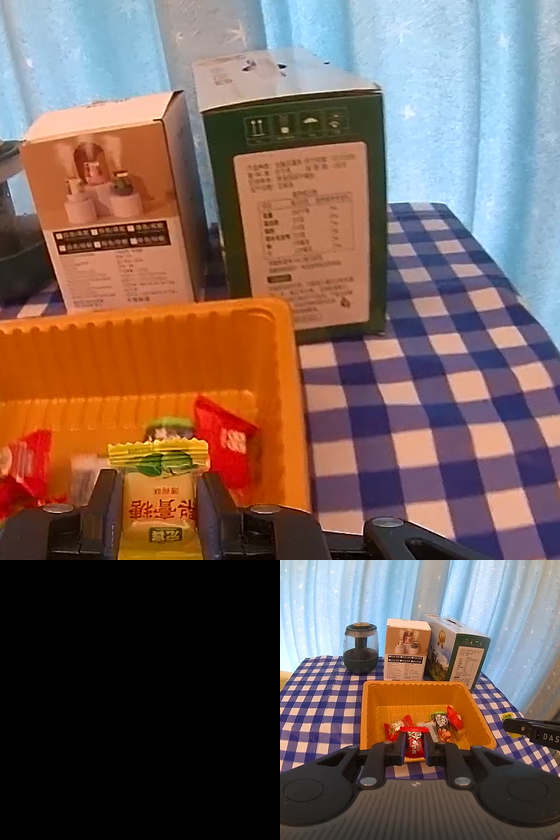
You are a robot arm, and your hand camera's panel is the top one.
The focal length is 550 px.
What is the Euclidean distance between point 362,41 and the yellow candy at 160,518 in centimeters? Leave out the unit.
61.3
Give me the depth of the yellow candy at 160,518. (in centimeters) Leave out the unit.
12.4
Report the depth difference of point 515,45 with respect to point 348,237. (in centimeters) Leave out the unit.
22.1
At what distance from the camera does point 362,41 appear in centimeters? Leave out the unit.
61.7
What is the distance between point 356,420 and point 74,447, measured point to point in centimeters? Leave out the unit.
20.5
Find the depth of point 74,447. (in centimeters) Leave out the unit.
37.1
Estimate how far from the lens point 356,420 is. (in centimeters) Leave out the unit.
38.8
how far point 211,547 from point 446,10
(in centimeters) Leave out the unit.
63.9
